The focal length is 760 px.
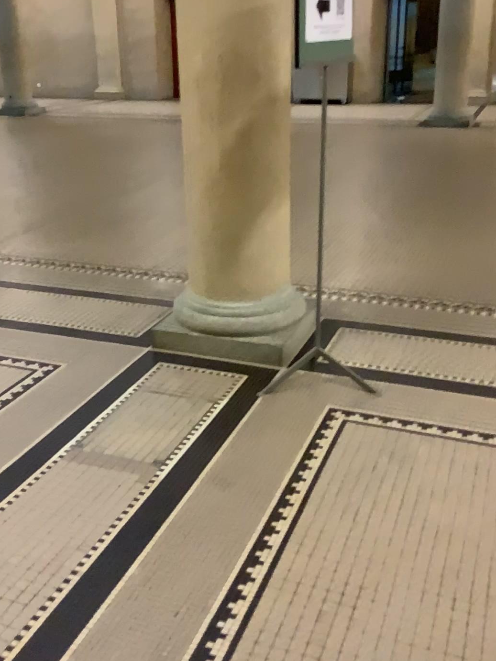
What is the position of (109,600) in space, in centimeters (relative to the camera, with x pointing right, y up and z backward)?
(-40, -79, -224)

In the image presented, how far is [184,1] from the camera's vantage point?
3316 millimetres

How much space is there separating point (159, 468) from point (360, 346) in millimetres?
1439

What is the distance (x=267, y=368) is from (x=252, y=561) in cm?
144

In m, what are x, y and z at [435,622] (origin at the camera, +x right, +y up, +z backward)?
(0.52, -0.81, -2.15)

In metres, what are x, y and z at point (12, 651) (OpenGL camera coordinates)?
(-0.63, -0.85, -2.05)

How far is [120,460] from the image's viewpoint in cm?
294

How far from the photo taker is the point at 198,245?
3.77 meters

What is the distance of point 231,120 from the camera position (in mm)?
3478

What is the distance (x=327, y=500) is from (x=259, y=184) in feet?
5.17

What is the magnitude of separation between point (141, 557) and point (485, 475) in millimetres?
1283

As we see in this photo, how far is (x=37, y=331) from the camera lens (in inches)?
164

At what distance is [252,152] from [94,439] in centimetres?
149

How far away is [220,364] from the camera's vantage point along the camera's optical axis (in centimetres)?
378

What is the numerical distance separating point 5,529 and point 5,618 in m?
0.43

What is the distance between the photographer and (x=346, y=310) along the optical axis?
4.39m

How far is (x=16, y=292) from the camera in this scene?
15.6ft

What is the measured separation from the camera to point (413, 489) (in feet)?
9.01
